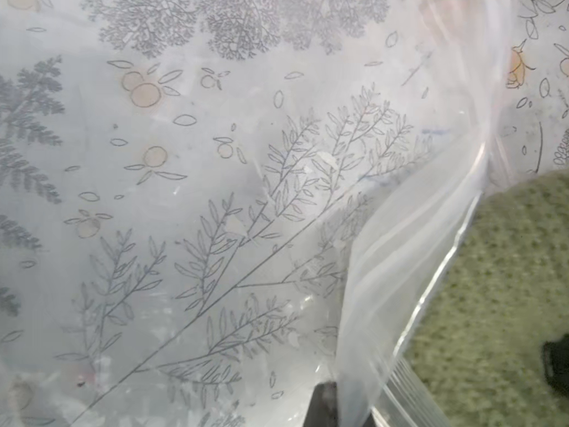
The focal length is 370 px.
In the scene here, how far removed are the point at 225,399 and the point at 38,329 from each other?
6.9 centimetres

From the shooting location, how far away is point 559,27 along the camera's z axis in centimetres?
16.8

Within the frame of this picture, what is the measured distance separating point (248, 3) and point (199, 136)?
2.38 inches

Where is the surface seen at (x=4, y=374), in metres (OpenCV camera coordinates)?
(-0.093, 0.050, 0.144)

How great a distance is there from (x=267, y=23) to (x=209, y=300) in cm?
11.1

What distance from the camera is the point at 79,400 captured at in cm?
14.4

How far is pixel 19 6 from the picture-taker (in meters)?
0.16

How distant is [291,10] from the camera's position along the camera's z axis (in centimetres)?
16.2

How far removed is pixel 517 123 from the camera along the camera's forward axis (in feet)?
0.53

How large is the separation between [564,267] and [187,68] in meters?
0.16

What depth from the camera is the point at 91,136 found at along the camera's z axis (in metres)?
0.15

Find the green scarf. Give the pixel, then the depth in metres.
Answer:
[542, 311], 0.116 metres

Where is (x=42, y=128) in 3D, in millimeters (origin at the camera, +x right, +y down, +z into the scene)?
(-90, -31, 153)

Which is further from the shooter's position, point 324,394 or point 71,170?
point 71,170

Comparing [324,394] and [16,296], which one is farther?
[16,296]

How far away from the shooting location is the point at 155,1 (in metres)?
0.16

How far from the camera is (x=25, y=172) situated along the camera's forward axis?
5.95 inches

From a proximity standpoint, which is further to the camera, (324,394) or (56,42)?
(56,42)
